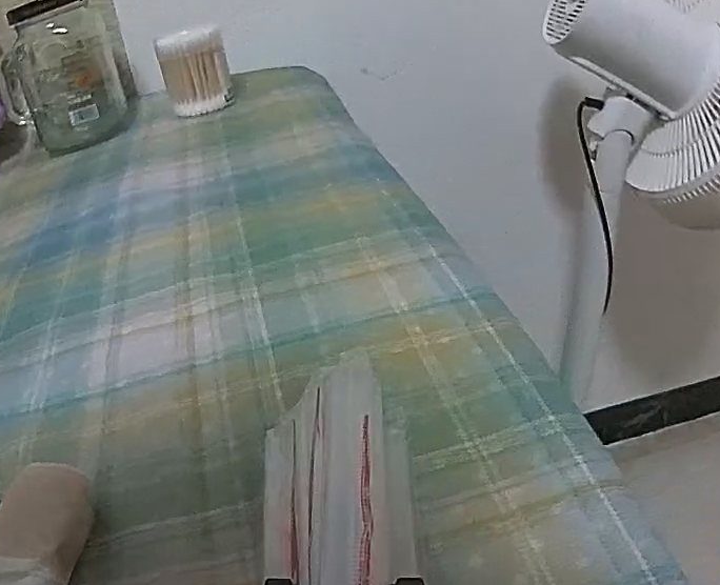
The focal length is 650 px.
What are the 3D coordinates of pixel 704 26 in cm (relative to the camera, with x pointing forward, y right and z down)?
(51.8, 31.9, -26.9)

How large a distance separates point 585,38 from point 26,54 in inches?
18.43

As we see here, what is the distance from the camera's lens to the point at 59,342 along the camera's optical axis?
0.835ft

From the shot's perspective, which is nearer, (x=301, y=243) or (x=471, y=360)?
(x=471, y=360)

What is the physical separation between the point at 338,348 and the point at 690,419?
1.11 metres

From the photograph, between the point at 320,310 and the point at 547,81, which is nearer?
the point at 320,310

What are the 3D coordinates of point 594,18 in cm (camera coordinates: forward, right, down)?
(50.0, 19.7, -24.5)

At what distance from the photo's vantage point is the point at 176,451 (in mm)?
190

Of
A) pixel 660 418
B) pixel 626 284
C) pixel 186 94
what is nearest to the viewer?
pixel 186 94

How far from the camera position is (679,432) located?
3.628 ft

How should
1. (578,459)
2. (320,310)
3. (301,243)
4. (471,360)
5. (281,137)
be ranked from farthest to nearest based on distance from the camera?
(281,137) → (301,243) → (320,310) → (471,360) → (578,459)

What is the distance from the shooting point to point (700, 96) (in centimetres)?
52.5

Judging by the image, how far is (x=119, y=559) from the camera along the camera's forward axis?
15.7 cm

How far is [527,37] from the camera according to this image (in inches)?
26.92

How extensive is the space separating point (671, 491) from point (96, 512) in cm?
106.9

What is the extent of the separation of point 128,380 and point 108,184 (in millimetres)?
236

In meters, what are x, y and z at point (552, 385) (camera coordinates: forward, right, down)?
(0.195, 0.060, 0.028)

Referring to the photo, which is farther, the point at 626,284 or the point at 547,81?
the point at 626,284

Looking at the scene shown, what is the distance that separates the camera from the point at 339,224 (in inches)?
11.99

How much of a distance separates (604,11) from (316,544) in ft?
1.72

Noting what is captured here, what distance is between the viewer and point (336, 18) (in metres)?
0.63

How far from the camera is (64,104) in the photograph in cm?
49.8

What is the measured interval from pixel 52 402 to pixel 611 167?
0.55m
